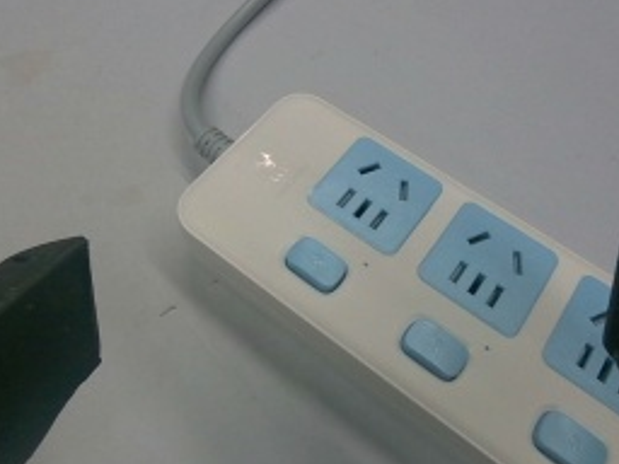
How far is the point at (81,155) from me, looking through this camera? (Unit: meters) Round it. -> 0.21m
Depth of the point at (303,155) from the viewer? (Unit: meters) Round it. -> 0.18m
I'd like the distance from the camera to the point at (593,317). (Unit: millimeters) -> 158mm
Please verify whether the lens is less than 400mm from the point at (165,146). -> yes
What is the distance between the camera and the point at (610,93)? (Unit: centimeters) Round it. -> 24cm
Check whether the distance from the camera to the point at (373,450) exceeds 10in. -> no
